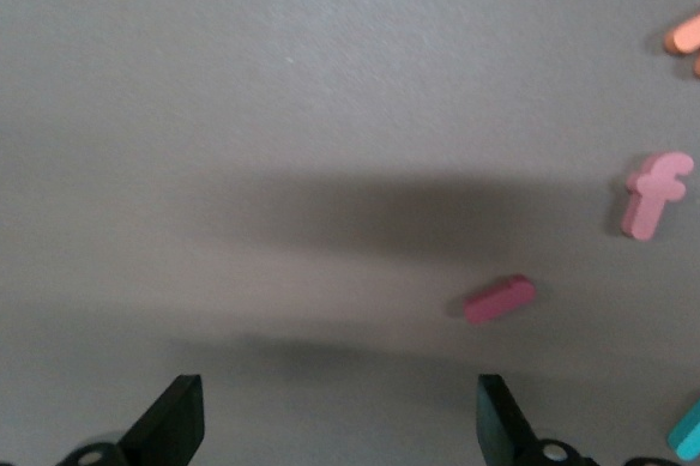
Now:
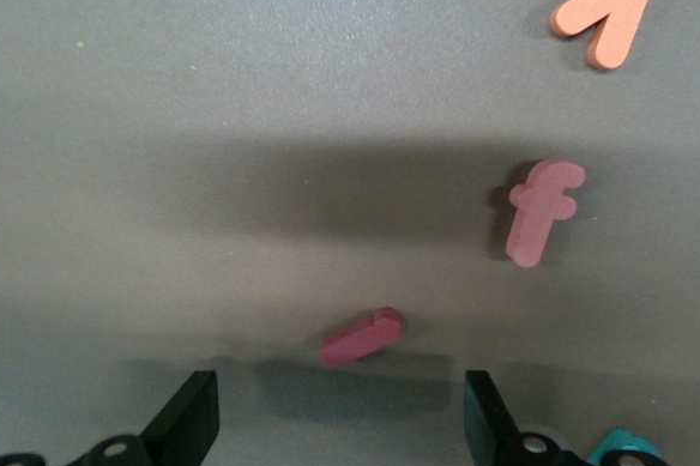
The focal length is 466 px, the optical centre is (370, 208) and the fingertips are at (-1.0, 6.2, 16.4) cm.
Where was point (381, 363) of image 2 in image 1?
[520, 319]
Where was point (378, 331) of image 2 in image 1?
[514, 293]
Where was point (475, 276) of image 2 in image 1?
[595, 248]
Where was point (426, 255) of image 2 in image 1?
[554, 230]
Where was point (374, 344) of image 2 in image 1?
[513, 303]
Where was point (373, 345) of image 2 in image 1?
[512, 304]
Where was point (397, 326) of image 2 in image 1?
[531, 289]
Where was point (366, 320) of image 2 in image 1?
[502, 284]
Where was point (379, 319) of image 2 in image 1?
[514, 283]
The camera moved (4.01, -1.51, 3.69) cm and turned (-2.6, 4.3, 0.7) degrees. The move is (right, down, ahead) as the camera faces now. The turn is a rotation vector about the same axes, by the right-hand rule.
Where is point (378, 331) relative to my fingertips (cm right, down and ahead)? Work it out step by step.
In image 1: (514, 293)
Lens distortion: small
With the camera's turn undone = (514, 293) rotated by (2.6, -4.3, -0.7) degrees = (476, 268)
Disparity in x = 476 - 378 = 98 px
Pixels from centre = 476 - 370 = 106 px
Depth = (focal length * move right - pixels from centre * move ahead) / disparity = (466 * 4.01 - 106 * 3.69) / 98 = (1868.66 - 391.14) / 98 = 1477.52 / 98 = 15.1 cm
Right of the camera = (x - centre x) * depth / focal length = (378 - 370) * 15.1 / 466 = 0.3 cm
Down from the camera = (y - centre y) * depth / focal length = (331 - 208) * 15.1 / 466 = 4.0 cm
From the fingertips = (right, down, depth) - fingertips = (0.3, 4.0, 15.1) - (-1.0, 6.2, 16.4) = (1.3, -2.2, -1.3) cm
Would closing now pinch that exact spot? no
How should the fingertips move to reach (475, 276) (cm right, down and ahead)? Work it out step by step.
In image 1: (595, 248)
Lens distortion: small
With the camera's turn undone = (595, 248) rotated by (2.6, -4.3, -0.7) degrees = (553, 223)
Disparity in x = 553 - 475 = 78 px
Pixels from centre = 553 - 370 = 183 px
Depth = (focal length * move right - pixels from centre * move ahead) / disparity = (466 * 4.01 - 183 * 3.69) / 78 = (1868.66 - 675.27) / 78 = 1193.39 / 78 = 15.3 cm
Right of the camera = (x - centre x) * depth / focal length = (475 - 370) * 15.3 / 466 = 3.4 cm
Down from the camera = (y - centre y) * depth / focal length = (276 - 208) * 15.3 / 466 = 2.2 cm
From the fingertips = (right, down, depth) - fingertips = (3.4, 2.2, 15.3) - (-1.0, 6.2, 16.4) = (4.4, -4.0, -1.1) cm
Would closing now pinch that exact spot? no
